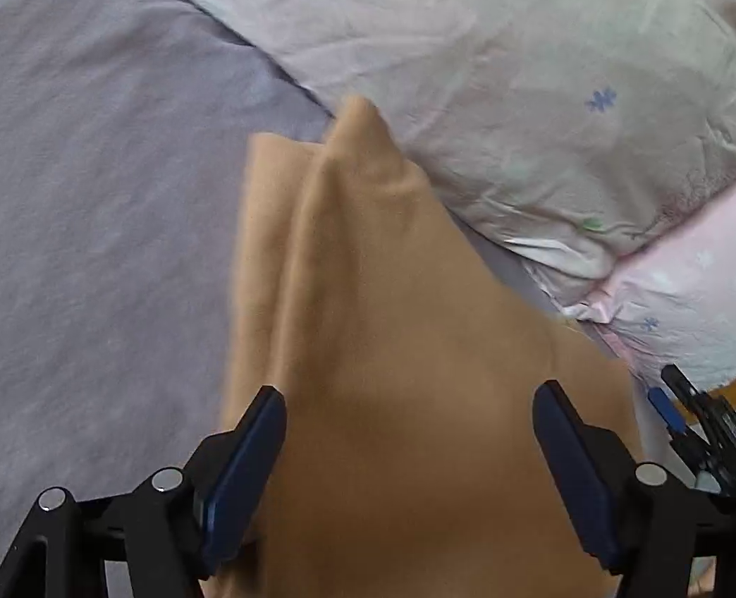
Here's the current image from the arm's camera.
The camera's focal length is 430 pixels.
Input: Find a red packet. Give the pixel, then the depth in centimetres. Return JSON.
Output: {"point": null, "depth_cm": null}
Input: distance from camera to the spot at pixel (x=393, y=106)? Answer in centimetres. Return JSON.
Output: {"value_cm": 24.6}
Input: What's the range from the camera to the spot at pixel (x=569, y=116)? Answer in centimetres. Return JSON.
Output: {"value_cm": 24.9}
